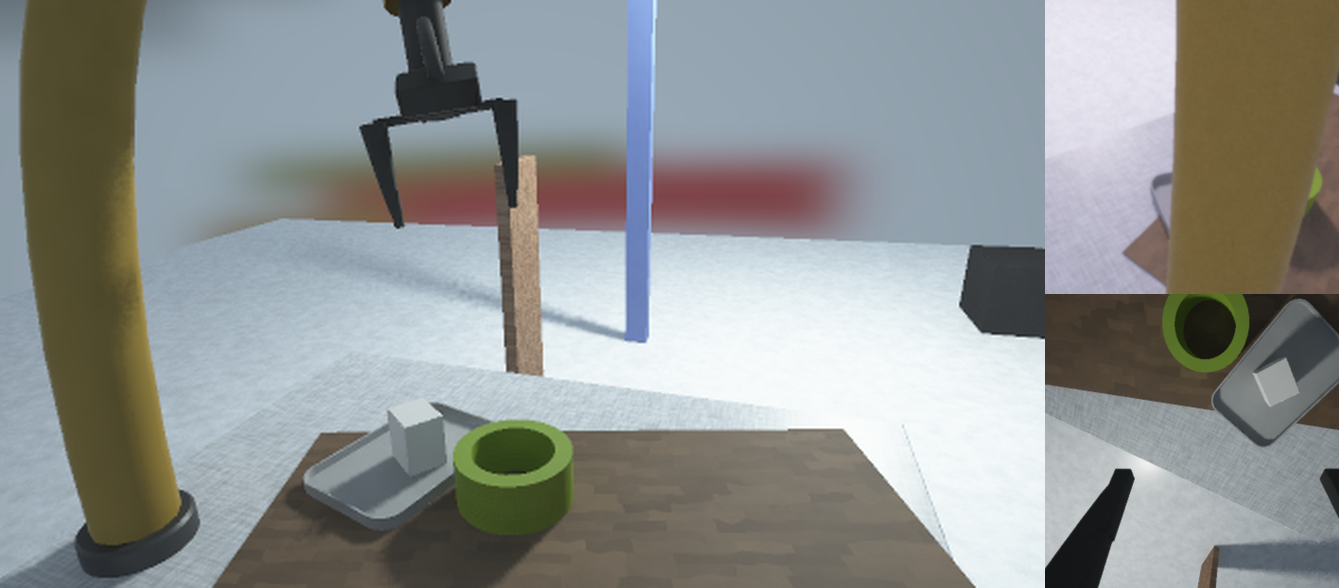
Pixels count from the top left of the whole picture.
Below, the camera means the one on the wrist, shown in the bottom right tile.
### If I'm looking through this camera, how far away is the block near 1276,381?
26.0 centimeters

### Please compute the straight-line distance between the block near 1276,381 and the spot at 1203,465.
19.2 centimeters

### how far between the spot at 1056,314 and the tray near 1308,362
37.9 centimeters

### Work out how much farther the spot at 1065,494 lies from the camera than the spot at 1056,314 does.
119.9 centimeters

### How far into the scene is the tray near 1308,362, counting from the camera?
29.3 centimeters

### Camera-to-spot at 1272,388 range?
26.4 centimeters

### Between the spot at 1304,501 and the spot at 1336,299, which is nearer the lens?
the spot at 1336,299

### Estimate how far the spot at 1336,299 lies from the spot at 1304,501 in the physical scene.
31.3 centimeters

